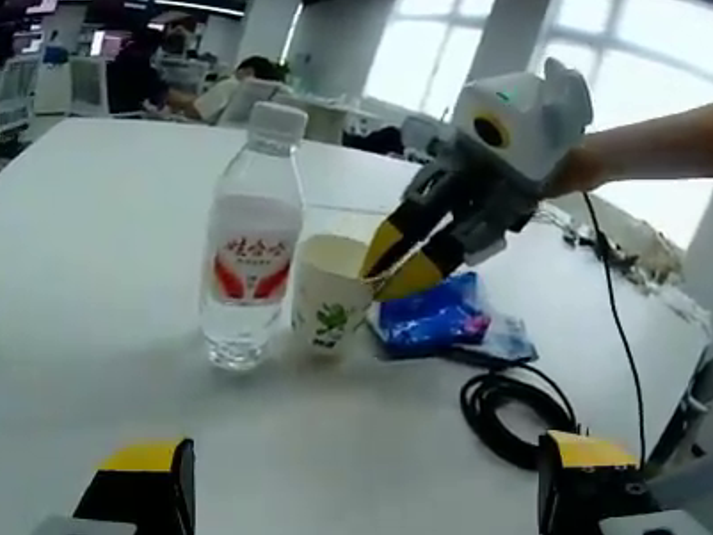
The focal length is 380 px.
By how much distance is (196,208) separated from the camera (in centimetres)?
47.1

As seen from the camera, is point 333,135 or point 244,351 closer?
point 244,351

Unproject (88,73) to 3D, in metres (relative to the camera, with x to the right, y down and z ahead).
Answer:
(-1.599, -1.182, 1.601)

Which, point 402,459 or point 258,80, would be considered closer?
point 402,459

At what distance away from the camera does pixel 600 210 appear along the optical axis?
2.164 meters

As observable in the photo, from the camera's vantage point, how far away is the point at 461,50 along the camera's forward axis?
322.2 cm

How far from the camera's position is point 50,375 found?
0.595ft

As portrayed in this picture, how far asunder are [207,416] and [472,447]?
0.191m

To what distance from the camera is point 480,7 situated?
2966 mm

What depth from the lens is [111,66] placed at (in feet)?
5.320

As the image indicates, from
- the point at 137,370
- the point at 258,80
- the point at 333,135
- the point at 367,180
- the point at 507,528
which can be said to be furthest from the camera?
the point at 333,135

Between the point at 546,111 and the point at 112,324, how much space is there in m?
0.338

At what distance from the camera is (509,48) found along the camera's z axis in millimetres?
2662

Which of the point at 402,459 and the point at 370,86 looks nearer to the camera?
the point at 402,459

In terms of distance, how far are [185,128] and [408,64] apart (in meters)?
3.707

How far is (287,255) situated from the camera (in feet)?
0.730

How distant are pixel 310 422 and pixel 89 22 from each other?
3526 millimetres

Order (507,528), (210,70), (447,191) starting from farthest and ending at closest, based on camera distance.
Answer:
(210,70), (447,191), (507,528)

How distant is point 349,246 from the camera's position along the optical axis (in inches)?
12.04

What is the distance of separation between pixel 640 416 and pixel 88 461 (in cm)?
54.0

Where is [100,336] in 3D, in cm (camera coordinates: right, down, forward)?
(-19.2, 5.0, 23.1)

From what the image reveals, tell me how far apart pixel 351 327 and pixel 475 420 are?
0.410 ft

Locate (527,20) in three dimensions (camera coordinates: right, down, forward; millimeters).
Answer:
(1453, -2132, 2470)
